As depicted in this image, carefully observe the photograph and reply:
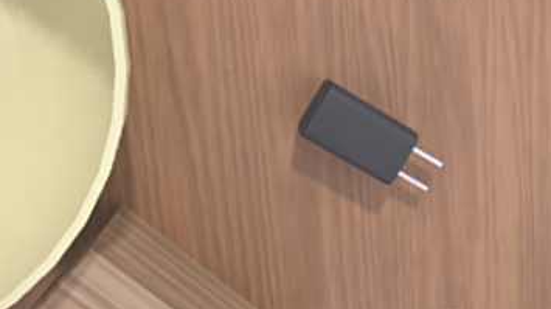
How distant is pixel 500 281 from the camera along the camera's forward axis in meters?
0.296

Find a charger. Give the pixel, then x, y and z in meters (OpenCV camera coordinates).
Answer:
(359, 134), at (0.036, -0.009, 0.252)

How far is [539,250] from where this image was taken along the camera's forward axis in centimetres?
29.3

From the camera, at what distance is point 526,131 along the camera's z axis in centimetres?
27.9

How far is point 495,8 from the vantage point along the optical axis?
10.45 inches

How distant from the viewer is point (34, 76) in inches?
10.38

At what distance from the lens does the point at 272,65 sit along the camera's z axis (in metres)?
0.270

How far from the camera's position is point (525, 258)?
0.963 ft
